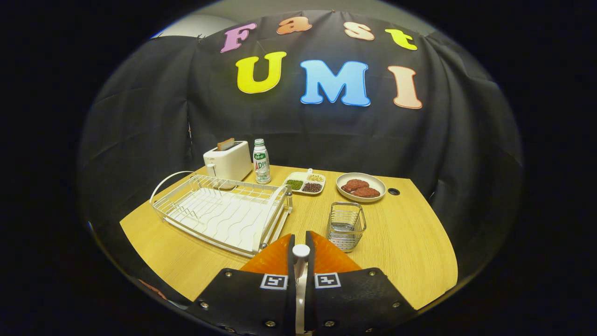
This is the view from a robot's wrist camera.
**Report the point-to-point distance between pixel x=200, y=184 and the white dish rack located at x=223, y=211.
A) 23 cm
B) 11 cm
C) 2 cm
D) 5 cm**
A

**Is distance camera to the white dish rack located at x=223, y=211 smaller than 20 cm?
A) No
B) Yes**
A

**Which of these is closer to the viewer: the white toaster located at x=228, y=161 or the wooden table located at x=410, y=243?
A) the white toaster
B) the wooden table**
B

